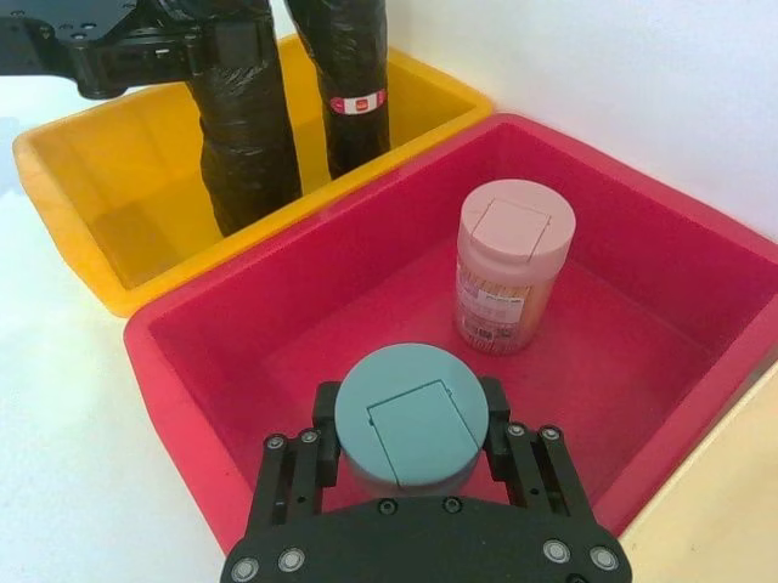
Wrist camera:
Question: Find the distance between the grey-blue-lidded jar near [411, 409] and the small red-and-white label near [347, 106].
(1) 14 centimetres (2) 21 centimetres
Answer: 2

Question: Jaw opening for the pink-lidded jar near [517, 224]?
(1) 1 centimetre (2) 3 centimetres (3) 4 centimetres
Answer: 3

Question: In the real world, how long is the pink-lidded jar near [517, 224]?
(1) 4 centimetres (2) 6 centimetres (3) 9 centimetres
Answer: 3

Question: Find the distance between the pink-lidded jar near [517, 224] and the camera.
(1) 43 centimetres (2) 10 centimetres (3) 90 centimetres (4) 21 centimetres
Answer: 4

